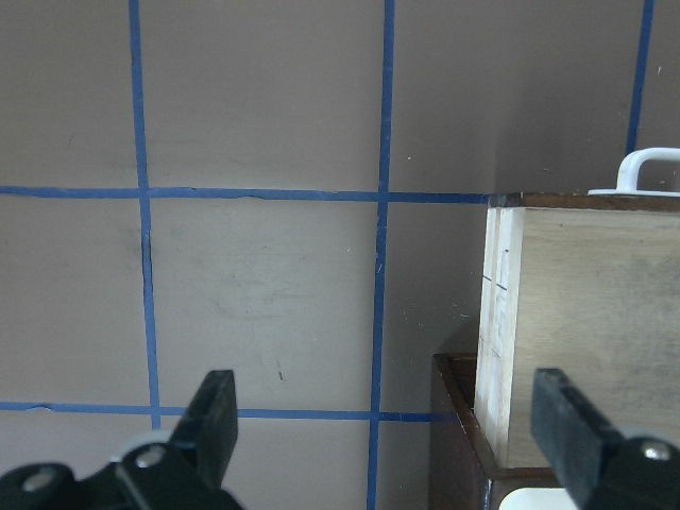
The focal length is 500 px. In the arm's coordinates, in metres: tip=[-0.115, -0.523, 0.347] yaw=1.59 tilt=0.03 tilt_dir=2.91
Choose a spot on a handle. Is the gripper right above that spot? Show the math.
Handle: at (629, 170)
Spot straight below the gripper: (365, 232)
Gap right in the picture ≈ 0.217 m
Gap up in the picture ≈ 0.059 m
Picture right, in the arm's axes = (cos(yaw), sin(yaw)) = (cos(1.59), sin(1.59)) = (-0.019, 1.000)
Picture up, in the arm's axes = (-sin(yaw), cos(yaw)) = (-1.000, -0.019)
Move = gap right × picture right + gap up × picture up = 0.217 × (-0.019, 1.000) + 0.059 × (-1.000, -0.019) = (-0.063, 0.216) m
Goal = tip + move = (-0.115, -0.523) + (-0.063, 0.216) = (-0.178, -0.307) m
Distance to move = √((-0.063)² + 0.216²) = 0.225 m
Lined up (within 0.02 m)? 0.225 ≥ 0.02, so no
